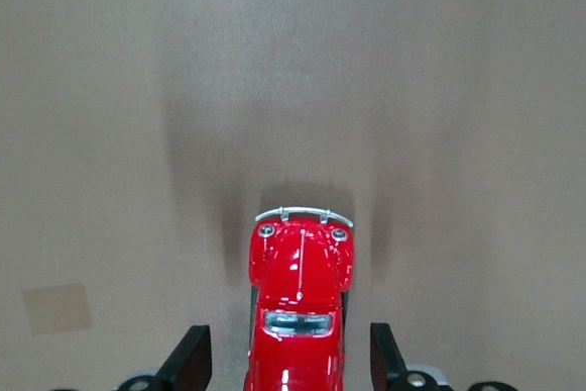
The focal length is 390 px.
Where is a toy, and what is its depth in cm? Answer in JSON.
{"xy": [300, 245], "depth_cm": 15.4}
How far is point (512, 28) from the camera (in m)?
0.173
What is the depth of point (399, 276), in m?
0.187
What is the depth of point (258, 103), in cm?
17.5
